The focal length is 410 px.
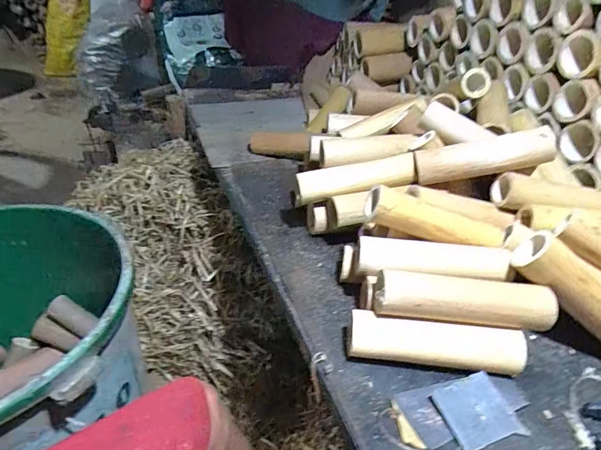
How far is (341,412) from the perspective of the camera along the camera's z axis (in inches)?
15.89

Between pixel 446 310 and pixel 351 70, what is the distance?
878 millimetres

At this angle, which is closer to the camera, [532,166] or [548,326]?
[548,326]

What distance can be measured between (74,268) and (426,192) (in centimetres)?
70.1

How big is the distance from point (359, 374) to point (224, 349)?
584 millimetres

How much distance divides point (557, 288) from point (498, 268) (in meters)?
0.064

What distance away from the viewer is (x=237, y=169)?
823 millimetres

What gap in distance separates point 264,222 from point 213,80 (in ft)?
2.553

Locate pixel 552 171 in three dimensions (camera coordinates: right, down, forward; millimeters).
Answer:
(368, -78, 604)

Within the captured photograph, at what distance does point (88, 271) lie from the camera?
33.17 inches

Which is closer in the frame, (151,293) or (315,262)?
(315,262)

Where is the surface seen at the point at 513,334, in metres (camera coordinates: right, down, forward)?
(0.226, 0.116, 0.439)

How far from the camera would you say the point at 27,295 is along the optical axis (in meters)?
0.845

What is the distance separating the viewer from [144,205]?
104.5cm

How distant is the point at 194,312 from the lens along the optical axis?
101.4 centimetres

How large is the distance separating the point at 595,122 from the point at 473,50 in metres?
0.288

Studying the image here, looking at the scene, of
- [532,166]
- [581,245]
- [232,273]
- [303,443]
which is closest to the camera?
[581,245]

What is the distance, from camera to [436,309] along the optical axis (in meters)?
0.432

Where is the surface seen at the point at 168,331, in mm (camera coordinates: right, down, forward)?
(-329, 266, 1031)

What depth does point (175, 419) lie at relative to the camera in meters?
0.465

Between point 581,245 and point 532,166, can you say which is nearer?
point 581,245

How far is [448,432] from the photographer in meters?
0.387

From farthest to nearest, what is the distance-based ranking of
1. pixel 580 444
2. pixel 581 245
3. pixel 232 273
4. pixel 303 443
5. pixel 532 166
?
pixel 232 273, pixel 303 443, pixel 532 166, pixel 581 245, pixel 580 444
